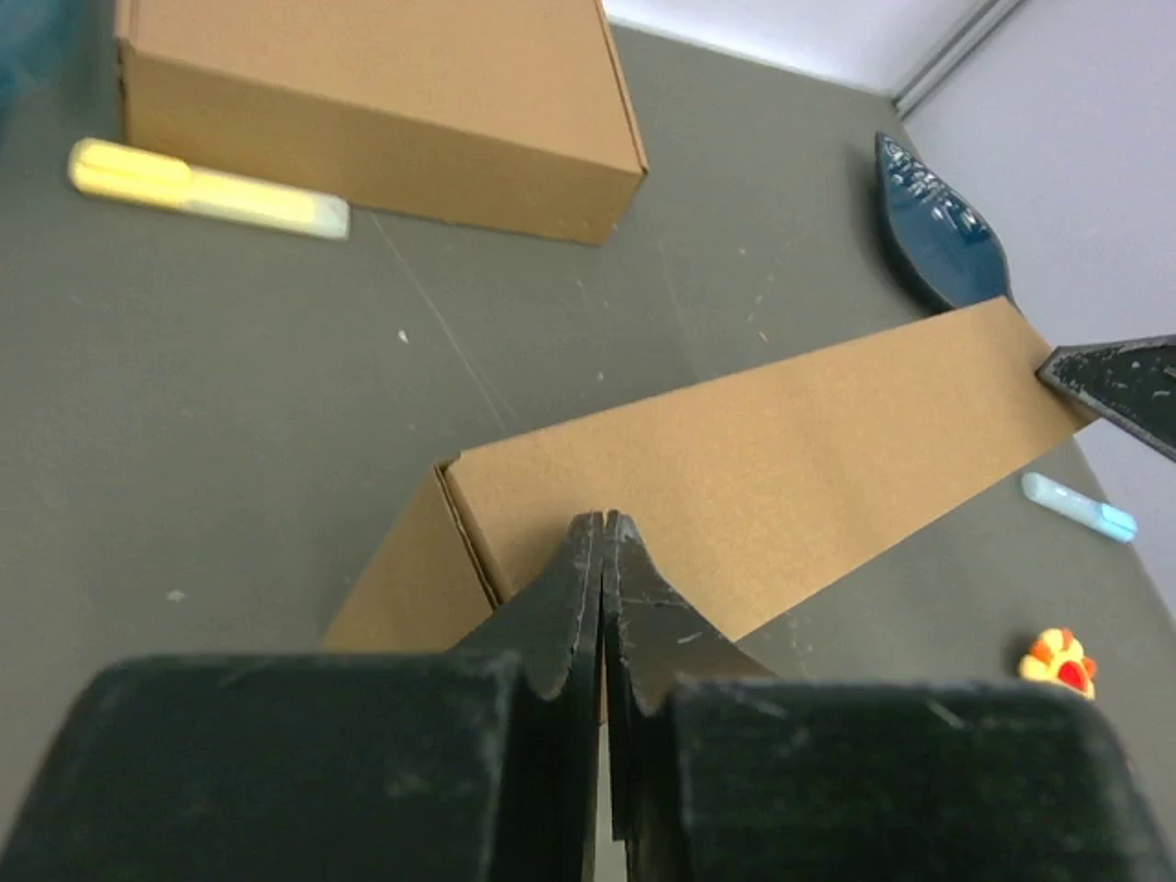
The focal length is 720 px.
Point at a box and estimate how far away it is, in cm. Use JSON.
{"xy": [463, 111], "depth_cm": 36.6}
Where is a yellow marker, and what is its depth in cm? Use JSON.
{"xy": [107, 169], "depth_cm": 31.4}
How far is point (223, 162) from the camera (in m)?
0.34
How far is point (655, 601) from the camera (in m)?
0.10
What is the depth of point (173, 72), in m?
0.30
